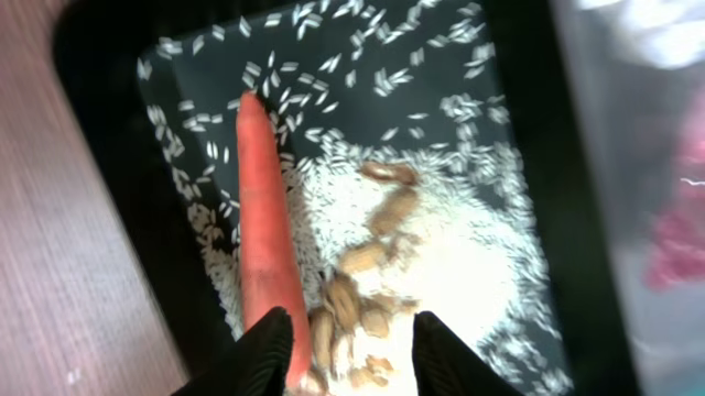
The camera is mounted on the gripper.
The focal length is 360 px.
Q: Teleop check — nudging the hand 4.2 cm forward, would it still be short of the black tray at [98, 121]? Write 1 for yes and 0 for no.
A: 1
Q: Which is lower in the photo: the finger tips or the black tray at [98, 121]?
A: the finger tips
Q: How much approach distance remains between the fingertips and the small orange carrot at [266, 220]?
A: 6.3 cm
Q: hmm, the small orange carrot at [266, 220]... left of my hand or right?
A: left
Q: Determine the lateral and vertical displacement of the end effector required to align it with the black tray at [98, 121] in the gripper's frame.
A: left 11.0 cm, up 3.5 cm
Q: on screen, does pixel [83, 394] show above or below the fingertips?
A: below
